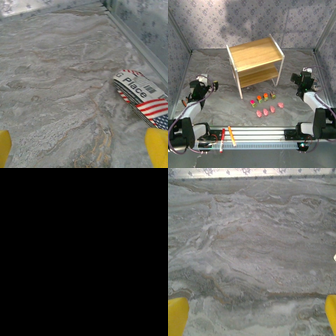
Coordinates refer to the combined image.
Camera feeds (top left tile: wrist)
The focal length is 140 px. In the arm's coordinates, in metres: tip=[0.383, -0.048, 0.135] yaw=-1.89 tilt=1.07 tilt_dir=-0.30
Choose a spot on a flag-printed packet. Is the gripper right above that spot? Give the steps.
Flag-printed packet: at (151, 105)
Where the gripper would land: (82, 159)
Offset right in the picture ≈ 0.099 m
Offset up in the picture ≈ 0.059 m
Picture right, in the arm's axes = (cos(yaw), sin(yaw)) = (cos(-1.89), sin(-1.89)) = (-0.314, -0.949)
Picture up, in the arm's axes = (-sin(yaw), cos(yaw)) = (0.949, -0.314)
Move = offset right × picture right + offset up × picture up = 0.099 × (-0.314, -0.949) + 0.059 × (0.949, -0.314) = (0.025, -0.112) m
New position = tip + move = (0.383, -0.048) + (0.025, -0.112) = (0.408, -0.160) m
Length of the move = √(0.025² + (-0.112)²) = 0.115 m
Lined up (within 0.02 m)? 0.115 ≥ 0.02, so no
